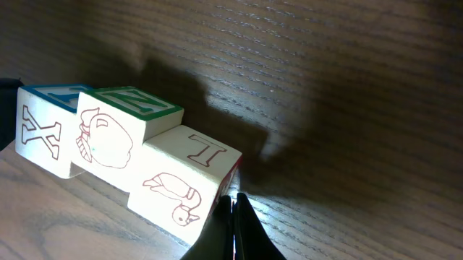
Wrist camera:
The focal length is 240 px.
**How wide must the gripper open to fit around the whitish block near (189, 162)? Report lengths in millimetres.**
About 30 mm, judging by the image.

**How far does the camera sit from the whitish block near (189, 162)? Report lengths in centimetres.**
Approximately 7.8 cm.

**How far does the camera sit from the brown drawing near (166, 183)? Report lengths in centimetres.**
7.9 cm.

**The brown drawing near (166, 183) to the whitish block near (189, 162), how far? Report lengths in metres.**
0.011 m or so.

